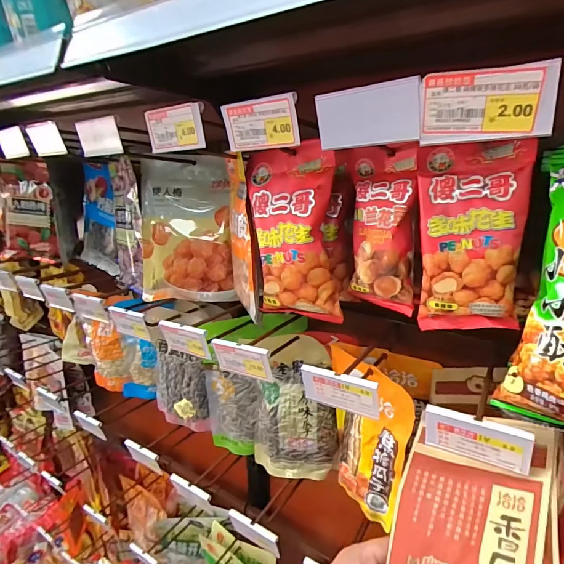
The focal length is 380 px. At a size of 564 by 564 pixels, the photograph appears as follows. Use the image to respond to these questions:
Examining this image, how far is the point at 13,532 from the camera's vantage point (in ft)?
4.62

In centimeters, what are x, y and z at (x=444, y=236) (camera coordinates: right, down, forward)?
(14.2, -4.0, 32.9)

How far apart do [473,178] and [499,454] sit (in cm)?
22.7

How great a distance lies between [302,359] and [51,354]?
2.913 ft

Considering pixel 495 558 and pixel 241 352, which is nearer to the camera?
pixel 495 558

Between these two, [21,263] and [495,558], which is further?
[21,263]

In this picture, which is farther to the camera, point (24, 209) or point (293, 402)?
point (24, 209)

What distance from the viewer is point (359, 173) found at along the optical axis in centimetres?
39.2

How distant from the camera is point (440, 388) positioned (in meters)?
0.47

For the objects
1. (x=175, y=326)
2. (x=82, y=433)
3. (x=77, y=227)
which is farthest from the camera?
(x=82, y=433)

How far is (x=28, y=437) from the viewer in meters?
1.20

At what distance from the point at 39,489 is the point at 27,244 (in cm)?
115.0

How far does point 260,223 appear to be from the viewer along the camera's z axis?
423 millimetres

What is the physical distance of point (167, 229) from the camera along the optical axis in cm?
60.6

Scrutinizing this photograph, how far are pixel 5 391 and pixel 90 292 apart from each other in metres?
0.86

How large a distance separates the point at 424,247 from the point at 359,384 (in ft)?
0.47

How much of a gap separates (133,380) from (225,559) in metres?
0.43

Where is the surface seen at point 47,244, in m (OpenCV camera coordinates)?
(-0.559, -0.090, 0.896)

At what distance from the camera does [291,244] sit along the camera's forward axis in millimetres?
400

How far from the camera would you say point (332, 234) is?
447mm

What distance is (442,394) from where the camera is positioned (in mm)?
470

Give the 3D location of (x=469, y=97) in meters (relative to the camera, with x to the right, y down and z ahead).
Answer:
(0.126, -0.123, 0.252)

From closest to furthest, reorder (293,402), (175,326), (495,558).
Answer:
(495,558) < (175,326) < (293,402)
